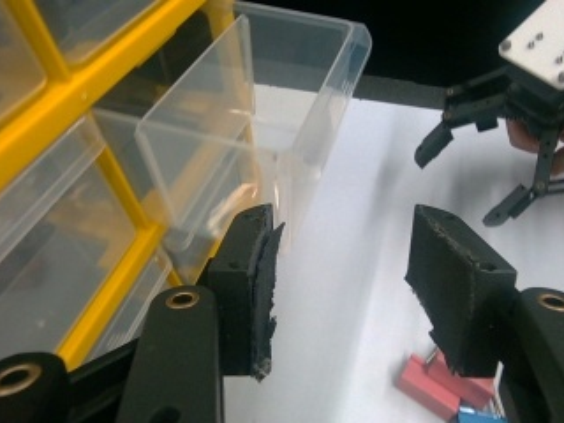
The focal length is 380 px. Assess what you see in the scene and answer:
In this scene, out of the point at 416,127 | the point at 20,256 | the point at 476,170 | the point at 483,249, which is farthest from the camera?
the point at 416,127

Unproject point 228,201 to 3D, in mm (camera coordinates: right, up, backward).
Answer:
(-26, 5, -190)

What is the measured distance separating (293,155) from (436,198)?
0.271 meters

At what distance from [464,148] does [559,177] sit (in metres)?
0.152

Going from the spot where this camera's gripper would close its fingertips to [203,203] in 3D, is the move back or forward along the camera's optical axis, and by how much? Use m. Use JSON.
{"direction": "forward", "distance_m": 0.082}

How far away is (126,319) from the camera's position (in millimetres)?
216

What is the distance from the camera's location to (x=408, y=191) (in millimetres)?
393

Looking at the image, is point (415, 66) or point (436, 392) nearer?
point (436, 392)

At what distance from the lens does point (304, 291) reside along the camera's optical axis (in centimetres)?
32.9

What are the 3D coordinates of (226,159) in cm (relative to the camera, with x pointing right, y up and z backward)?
(-2.4, 2.3, -16.9)

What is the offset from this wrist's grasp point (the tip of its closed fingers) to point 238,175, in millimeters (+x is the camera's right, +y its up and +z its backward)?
(-37, 24, -62)

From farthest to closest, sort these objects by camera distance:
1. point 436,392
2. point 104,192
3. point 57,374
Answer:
point 436,392 > point 104,192 > point 57,374

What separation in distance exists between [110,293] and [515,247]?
0.339 m

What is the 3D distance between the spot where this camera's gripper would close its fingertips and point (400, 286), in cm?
23.8

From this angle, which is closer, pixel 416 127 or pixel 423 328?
pixel 423 328

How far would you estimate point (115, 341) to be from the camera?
0.698 ft

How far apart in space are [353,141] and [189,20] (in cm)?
24.8

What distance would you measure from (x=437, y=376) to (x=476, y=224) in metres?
0.167

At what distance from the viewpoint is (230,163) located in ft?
0.558

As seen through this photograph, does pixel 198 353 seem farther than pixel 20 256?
No

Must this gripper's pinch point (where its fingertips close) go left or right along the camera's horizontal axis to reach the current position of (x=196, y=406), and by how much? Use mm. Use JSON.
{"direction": "left", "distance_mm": 29}

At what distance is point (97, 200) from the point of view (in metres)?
0.190

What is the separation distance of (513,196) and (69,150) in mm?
287

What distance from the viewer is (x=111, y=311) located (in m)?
0.207

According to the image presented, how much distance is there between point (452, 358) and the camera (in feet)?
0.257

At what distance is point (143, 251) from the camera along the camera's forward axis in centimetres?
22.3

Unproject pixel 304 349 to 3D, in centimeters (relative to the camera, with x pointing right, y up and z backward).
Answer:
(1.8, -10.8, -29.8)
